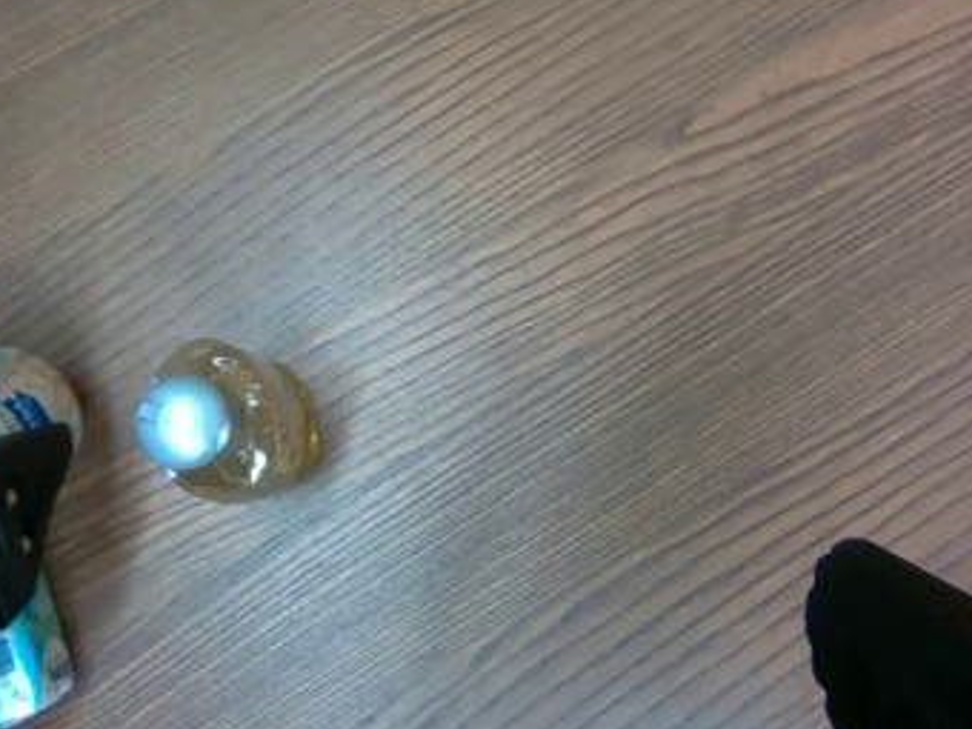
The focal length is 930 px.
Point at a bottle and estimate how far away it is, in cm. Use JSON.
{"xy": [227, 424], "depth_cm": 37.2}
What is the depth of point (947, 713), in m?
0.077
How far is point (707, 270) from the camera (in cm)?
45.6
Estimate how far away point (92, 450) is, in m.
0.464
